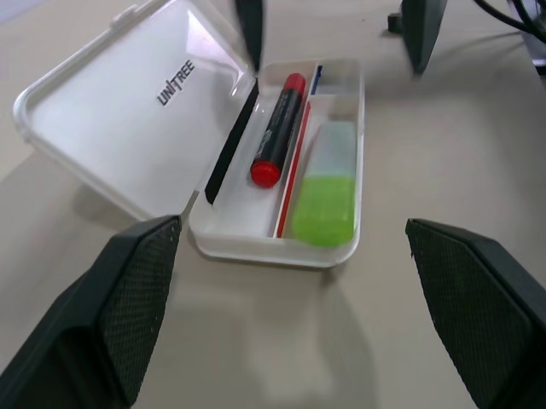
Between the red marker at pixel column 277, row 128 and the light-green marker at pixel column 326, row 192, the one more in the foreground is the light-green marker.
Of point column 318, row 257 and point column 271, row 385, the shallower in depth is point column 271, row 385.
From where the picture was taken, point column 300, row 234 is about 15 centimetres away.
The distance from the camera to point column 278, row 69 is 27 centimetres.
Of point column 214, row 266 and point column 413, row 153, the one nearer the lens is point column 214, row 266.
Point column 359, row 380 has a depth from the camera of 12 centimetres.
